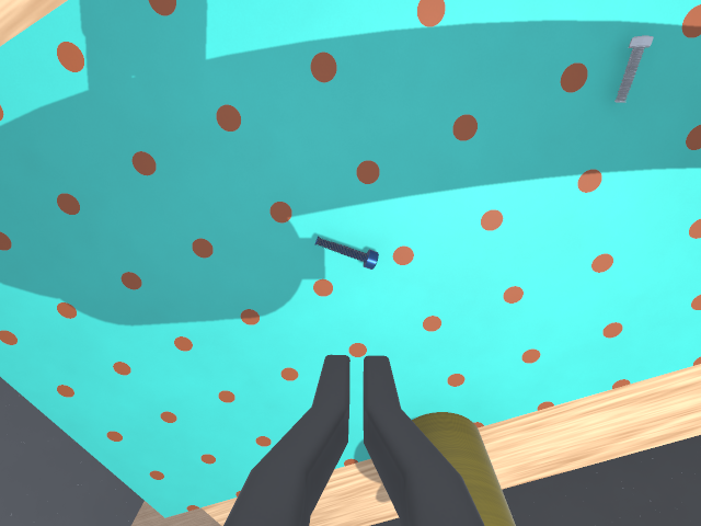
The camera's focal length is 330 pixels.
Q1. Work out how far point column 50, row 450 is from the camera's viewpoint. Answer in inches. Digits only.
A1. 17.5

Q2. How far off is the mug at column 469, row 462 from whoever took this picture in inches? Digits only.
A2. 8.9

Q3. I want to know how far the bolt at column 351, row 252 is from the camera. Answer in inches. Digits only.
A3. 7.8

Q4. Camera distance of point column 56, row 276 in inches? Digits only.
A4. 8.5

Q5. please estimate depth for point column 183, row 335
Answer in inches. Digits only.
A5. 9.2

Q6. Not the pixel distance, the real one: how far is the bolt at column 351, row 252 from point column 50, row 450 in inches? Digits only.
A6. 21.2

